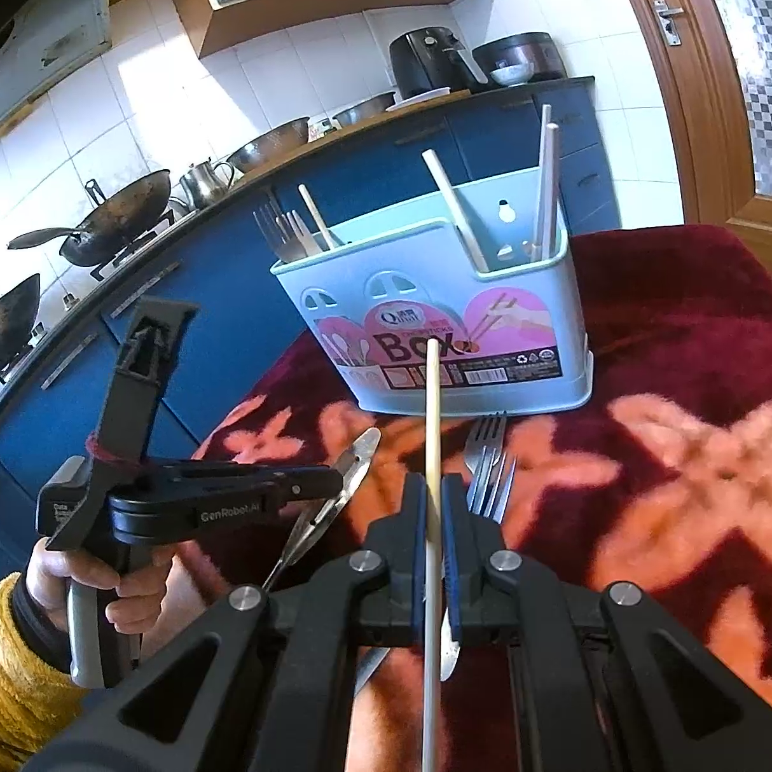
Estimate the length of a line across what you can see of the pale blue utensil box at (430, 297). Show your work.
Real size ≈ 15.4 cm
Endpoints: (405, 200), (462, 415)
Apparent size = √((462 - 405)² + (415 - 200)²) = 222 px
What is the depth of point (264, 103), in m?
0.912
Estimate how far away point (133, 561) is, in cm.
13.3
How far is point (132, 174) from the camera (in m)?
0.751
